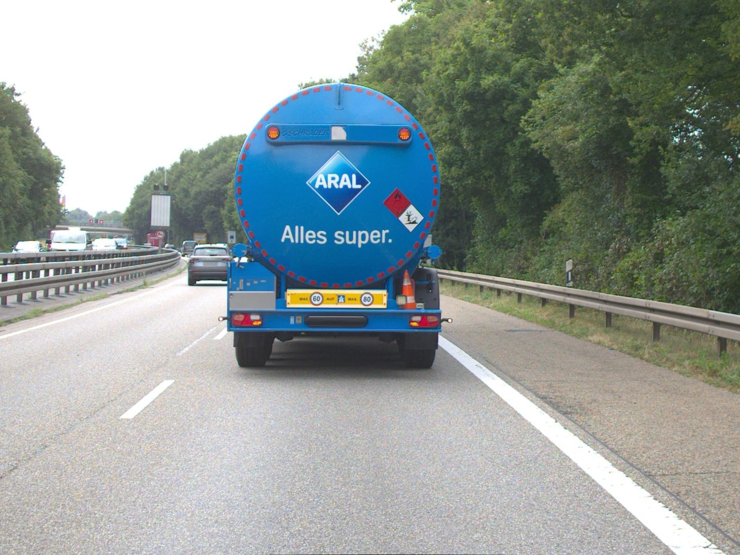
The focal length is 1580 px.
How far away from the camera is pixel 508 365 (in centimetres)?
2042

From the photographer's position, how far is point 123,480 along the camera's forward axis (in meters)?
10.2

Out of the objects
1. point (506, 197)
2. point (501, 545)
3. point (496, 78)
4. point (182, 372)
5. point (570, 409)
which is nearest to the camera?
point (501, 545)

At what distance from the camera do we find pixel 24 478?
10.3 meters

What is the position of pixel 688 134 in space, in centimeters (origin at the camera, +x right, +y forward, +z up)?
(731, 3632, 325)

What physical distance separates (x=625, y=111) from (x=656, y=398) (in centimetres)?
2553

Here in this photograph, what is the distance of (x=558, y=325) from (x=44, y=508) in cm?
2163

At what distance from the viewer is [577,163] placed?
1868 inches

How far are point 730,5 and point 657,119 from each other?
5.30 m

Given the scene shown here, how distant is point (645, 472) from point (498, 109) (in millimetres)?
46801

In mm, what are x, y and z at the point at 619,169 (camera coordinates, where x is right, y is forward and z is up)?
(7748, 49295, 3341)

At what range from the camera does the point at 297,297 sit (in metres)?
17.0

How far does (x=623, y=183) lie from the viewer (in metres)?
42.0

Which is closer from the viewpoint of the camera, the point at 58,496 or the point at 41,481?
the point at 58,496

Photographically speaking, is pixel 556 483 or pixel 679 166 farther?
pixel 679 166

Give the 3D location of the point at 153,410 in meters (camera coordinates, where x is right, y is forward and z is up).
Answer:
(-1.96, 14.39, -1.20)

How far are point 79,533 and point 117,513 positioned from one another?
62cm

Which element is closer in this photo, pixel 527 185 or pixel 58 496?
pixel 58 496

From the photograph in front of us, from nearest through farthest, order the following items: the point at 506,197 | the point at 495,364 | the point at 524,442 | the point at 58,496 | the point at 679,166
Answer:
the point at 58,496 → the point at 524,442 → the point at 495,364 → the point at 679,166 → the point at 506,197

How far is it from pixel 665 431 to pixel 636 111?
93.6 ft

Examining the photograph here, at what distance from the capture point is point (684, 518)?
9020mm

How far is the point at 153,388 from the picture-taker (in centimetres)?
1648

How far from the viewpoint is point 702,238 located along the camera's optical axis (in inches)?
1348
